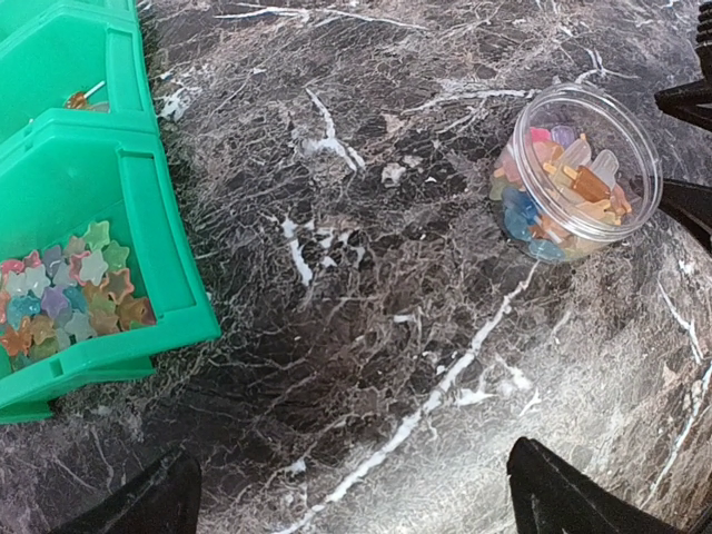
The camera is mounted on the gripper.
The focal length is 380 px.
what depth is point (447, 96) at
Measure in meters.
I'd say 0.23 meters.

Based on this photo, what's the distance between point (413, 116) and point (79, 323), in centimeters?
My estimate is 24 centimeters.

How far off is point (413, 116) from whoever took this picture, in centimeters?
Somewhere near 22 centimeters.

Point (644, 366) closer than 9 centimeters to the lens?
no

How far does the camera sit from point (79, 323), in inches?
The camera is 7 inches from point (79, 323).

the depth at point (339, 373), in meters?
0.19 meters from the camera.

